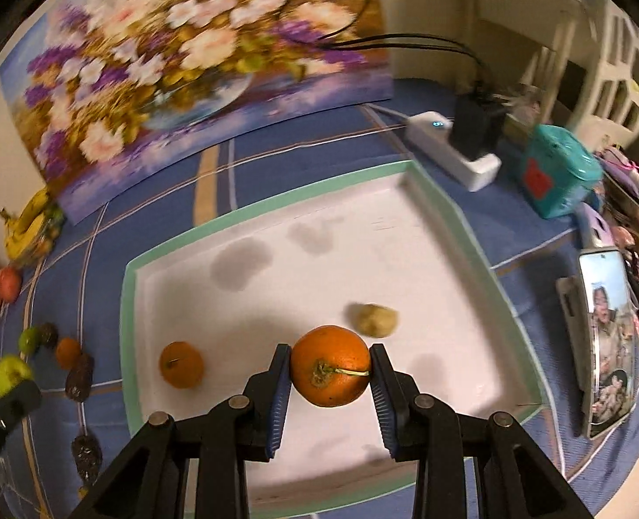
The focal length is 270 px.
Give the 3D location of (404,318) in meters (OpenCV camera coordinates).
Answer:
(0.063, 0.042, 0.187)

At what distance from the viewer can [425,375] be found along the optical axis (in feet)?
0.537

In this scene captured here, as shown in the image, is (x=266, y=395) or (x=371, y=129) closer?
(x=266, y=395)

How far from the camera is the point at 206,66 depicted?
0.263m

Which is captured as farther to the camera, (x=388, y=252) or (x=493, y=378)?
(x=388, y=252)

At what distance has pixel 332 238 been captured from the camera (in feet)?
0.751

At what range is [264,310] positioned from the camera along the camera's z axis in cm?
20.4

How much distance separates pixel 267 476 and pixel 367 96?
0.461 m

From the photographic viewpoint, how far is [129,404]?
15.1 centimetres

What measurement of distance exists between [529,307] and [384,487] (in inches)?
7.23

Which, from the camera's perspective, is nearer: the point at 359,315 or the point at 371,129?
the point at 359,315

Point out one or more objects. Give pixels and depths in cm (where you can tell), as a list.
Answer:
- small tan fruit (375, 320): 16.7 cm
- teal box (557, 174)
- phone (607, 332)
- power strip (452, 153): 24.5 cm
- orange (331, 366): 9.4 cm

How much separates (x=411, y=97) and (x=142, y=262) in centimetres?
44.0

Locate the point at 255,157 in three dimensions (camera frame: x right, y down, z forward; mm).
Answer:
(-79, -127, 309)

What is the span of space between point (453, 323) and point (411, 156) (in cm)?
19.6

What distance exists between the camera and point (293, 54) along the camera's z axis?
0.923 feet

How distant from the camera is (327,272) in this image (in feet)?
0.701

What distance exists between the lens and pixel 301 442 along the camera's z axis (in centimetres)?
15.2
